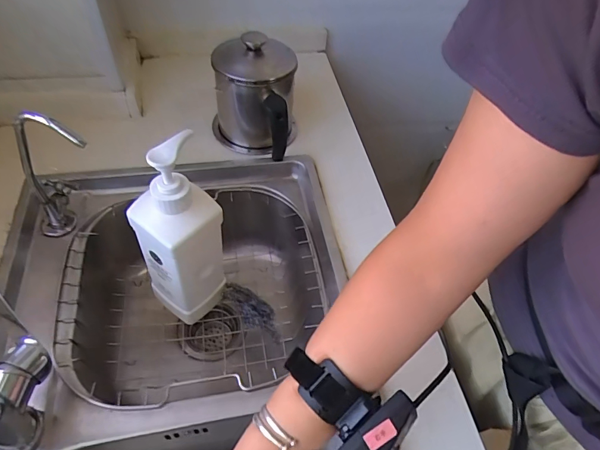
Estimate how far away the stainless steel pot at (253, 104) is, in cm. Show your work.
Endpoints: (253, 31), (253, 150)
Real size ≈ 17.7 cm
Size in pixels = 150 − 31 = 119 px
Focal length ≈ 410 px
Distance = focal length × real size / size in pixels = 410 × 17.7 / 119 = 61.0 cm
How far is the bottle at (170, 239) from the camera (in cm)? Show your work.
Endpoints: (149, 149), (208, 311)
Real size ≈ 20.5 cm
Size in pixels = √((208 − 149)² + (311 − 149)²) = 172 px
Distance = focal length × real size / size in pixels = 410 × 20.5 / 172 = 48.9 cm
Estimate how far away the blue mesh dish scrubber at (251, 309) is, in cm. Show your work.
Endpoints: (223, 291), (280, 336)
Real size ≈ 10.4 cm
Size in pixels = √((280 − 223)² + (336 − 291)²) = 73 px
Distance = focal length × real size / size in pixels = 410 × 10.4 / 73 = 58.4 cm
